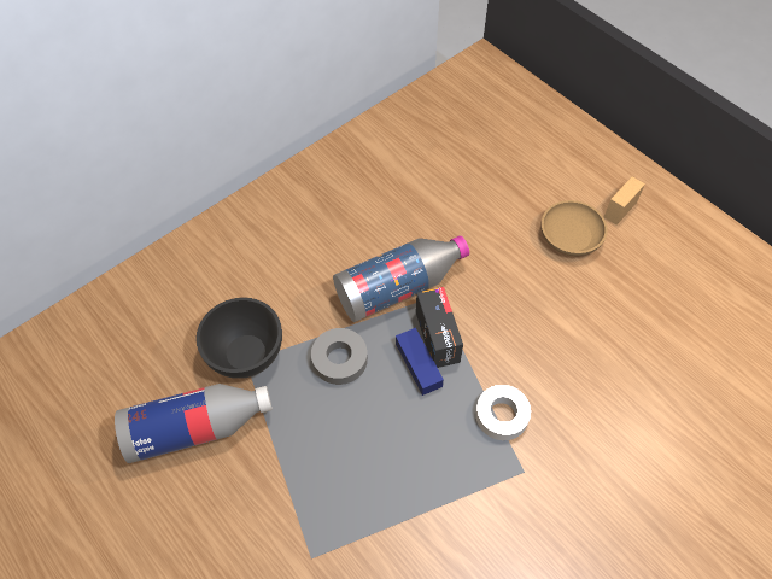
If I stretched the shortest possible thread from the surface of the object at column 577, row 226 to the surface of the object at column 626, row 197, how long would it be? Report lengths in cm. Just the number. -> 1.7
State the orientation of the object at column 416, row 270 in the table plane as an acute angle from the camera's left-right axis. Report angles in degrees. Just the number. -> 27
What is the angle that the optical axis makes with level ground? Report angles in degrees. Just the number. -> 58
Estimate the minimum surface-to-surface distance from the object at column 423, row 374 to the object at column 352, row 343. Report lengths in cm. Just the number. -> 3.9
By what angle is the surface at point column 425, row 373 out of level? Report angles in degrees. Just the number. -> 1
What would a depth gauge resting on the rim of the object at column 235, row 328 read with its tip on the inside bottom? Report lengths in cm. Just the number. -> 5.0
